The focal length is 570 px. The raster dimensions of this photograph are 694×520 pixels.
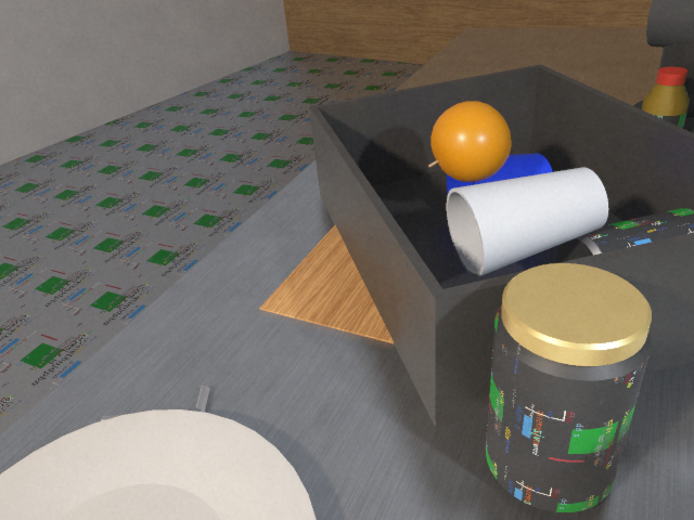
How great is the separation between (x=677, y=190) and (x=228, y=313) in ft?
1.441

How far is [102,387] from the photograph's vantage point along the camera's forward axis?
1.606 feet

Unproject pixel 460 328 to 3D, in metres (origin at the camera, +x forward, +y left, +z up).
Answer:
(0.379, -0.074, -0.045)

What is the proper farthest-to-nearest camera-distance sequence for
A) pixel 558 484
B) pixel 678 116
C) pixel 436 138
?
1. pixel 678 116
2. pixel 436 138
3. pixel 558 484

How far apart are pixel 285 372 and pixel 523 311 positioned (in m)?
0.237

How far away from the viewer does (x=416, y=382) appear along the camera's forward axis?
1.488 ft

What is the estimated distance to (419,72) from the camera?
1.163m

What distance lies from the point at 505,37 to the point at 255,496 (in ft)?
4.014

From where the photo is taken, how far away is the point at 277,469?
0.386m

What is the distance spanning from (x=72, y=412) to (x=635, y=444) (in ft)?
1.413

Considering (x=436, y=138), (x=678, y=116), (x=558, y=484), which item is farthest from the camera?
(x=678, y=116)

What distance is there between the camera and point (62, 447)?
415mm

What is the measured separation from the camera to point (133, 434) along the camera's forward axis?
424 mm

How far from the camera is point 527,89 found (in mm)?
740

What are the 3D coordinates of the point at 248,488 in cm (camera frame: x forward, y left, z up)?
(38.3, 6.6, -15.3)

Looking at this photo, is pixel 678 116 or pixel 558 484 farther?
pixel 678 116

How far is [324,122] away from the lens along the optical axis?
635mm

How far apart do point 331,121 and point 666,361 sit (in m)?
0.434

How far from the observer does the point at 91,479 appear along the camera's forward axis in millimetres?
402

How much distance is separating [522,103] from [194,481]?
600 mm

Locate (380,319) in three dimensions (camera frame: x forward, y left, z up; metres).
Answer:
(0.532, -0.030, -0.055)
